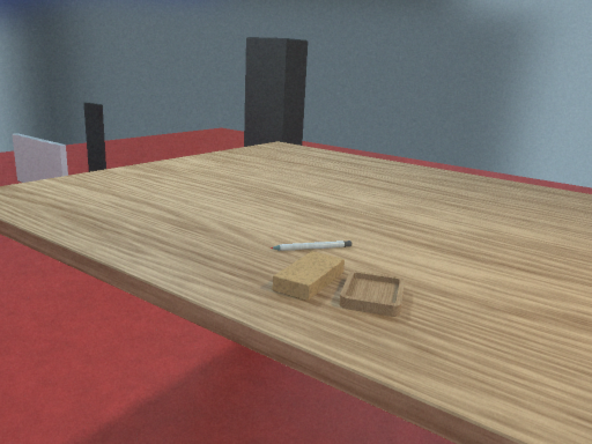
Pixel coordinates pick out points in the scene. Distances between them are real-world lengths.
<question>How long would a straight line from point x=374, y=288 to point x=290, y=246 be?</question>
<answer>17 cm</answer>
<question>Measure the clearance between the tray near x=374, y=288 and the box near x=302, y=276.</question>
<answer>2 cm</answer>
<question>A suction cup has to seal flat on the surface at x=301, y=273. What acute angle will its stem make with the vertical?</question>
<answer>0 deg</answer>
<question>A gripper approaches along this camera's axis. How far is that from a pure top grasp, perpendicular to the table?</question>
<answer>72 deg</answer>
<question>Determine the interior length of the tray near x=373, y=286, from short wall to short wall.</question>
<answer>7 cm</answer>
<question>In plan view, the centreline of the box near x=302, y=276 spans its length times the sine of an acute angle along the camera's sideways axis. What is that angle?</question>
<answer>28 deg</answer>
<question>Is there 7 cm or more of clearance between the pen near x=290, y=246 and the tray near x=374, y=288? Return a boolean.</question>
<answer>true</answer>
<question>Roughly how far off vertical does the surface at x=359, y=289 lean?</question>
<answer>90 deg</answer>
